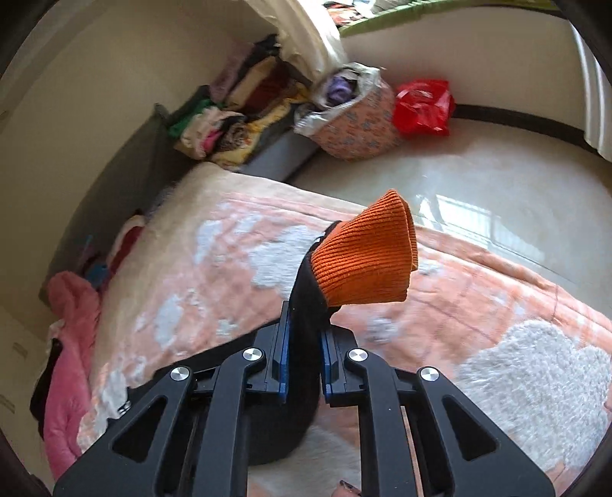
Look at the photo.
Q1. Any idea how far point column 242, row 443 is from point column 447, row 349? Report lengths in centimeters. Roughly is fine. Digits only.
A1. 13

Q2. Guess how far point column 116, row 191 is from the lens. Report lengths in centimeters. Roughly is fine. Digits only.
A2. 135

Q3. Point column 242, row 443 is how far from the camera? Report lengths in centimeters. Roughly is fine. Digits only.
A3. 4

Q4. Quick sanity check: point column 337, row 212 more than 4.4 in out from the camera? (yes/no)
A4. Yes.

